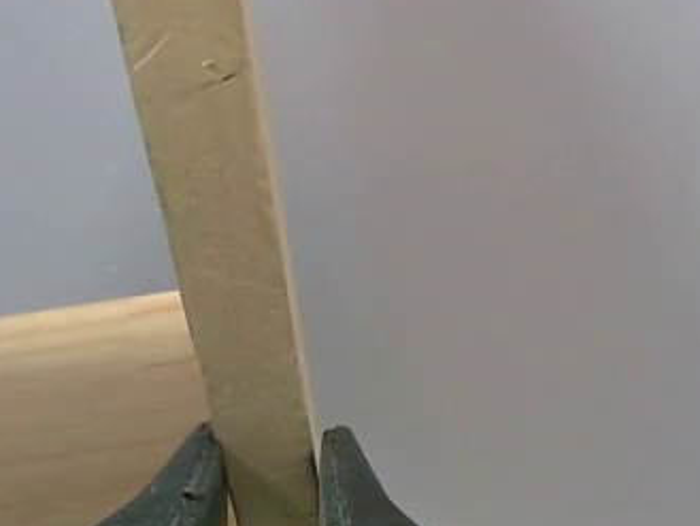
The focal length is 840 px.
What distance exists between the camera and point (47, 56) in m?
0.432

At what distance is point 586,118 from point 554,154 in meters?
0.021

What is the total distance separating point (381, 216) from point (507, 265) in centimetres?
6.6

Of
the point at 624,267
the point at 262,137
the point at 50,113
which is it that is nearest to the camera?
the point at 262,137

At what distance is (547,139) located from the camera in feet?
1.312

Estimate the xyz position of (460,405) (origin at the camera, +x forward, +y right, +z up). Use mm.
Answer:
(432, 57, -74)

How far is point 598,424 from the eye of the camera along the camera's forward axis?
1.402ft

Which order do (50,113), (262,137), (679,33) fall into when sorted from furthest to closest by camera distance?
(50,113) → (679,33) → (262,137)

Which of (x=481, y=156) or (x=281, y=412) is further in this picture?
(x=481, y=156)

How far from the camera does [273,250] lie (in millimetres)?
112

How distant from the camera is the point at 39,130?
0.462 metres

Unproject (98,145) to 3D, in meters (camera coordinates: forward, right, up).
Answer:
(0.447, -0.134, 0.062)

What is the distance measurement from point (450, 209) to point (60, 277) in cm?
26.3

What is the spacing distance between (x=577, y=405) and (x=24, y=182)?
0.339 metres

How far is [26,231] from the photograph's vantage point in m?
0.519

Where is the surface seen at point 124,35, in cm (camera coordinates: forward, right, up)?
(9.8, -2.6, 2.6)

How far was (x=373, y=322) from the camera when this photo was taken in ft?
1.414

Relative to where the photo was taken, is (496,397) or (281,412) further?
(496,397)

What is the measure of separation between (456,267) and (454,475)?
11.3 cm

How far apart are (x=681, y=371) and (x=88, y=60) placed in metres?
0.333

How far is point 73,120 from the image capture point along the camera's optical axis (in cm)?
44.6

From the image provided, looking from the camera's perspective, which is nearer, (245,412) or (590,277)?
(245,412)

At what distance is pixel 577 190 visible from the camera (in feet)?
1.324
